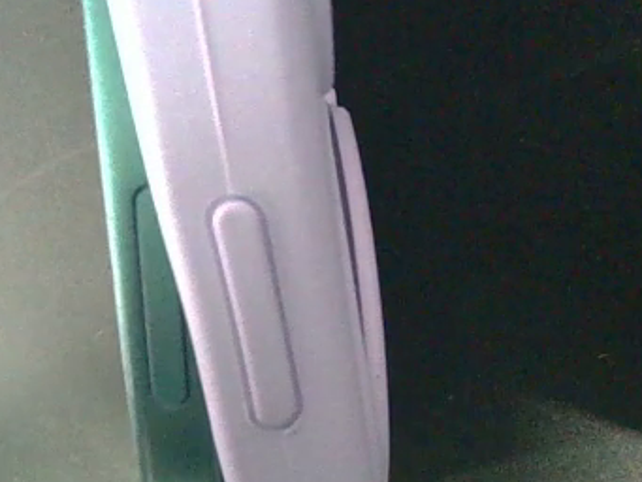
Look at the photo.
distance from camera to the surface at (592,83)?
=> 3.5 inches.
how far away is the surface at (631,98) from the surface at (592,83)
=> 0.2 inches.
Give me the depth of the surface at (19,257).
=> 8.6 inches.
Guess how far the surface at (614,447) is from the lens.
=> 4.0 inches.
Distance of the surface at (501,266) from the lens?
=> 4.2 inches.
I want to know how far the surface at (537,241) is from the surface at (614,447).
=> 1.2 inches.
What is the distance between the camera and the surface at (537,241)?
=> 4.0 inches.
